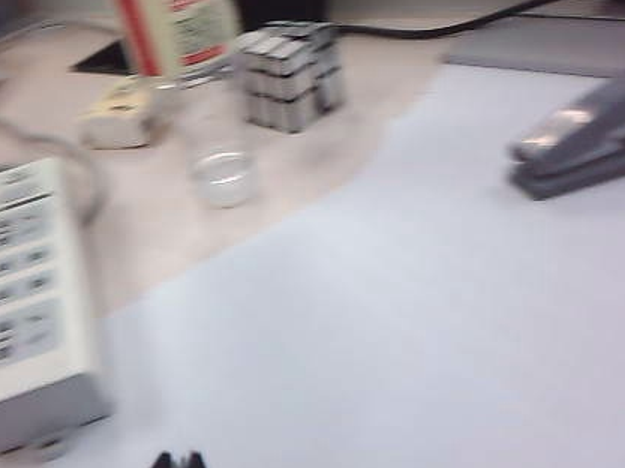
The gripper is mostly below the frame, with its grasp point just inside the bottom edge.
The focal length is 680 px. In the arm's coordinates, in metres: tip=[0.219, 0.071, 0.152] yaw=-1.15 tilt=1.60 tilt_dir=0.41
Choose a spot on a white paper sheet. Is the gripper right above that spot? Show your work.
White paper sheet: at (429, 335)
Where the gripper would land: below the picture
Offset right in the picture ≈ 0.060 m
Offset up in the picture ≈ 0.164 m
Picture right, in the arm's axes = (cos(yaw), sin(yaw)) = (cos(-1.15), sin(-1.15)) = (0.408, -0.913)
Picture up, in the arm's axes = (-sin(yaw), cos(yaw)) = (0.913, 0.408)
Move = offset right × picture right + offset up × picture up = 0.060 × (0.408, -0.913) + 0.164 × (0.913, 0.408) = (0.174, 0.012) m
Target = tip + move = (0.219, 0.071) + (0.174, 0.012) = (0.393, 0.083) m
Distance to move = √(0.174² + 0.012²) = 0.174 m
Lined up (within 0.02 m)? 0.174 ≥ 0.02, so no
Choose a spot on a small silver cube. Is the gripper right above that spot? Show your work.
Small silver cube: at (293, 72)
Where the gripper would land: below the picture
Offset right in the picture ≈ 0.019 m
Offset up in the picture ≈ 0.378 m
Picture right, in the arm's axes = (cos(yaw), sin(yaw)) = (cos(-1.15), sin(-1.15)) = (0.408, -0.913)
Picture up, in the arm's axes = (-sin(yaw), cos(yaw)) = (0.913, 0.408)
Move = offset right × picture right + offset up × picture up = 0.019 × (0.408, -0.913) + 0.378 × (0.913, 0.408) = (0.353, 0.137) m
Target = tip + move = (0.219, 0.071) + (0.353, 0.137) = (0.572, 0.208) m
Distance to move = √(0.353² + 0.137²) = 0.379 m
Lined up (within 0.02 m)? 0.379 ≥ 0.02, so no
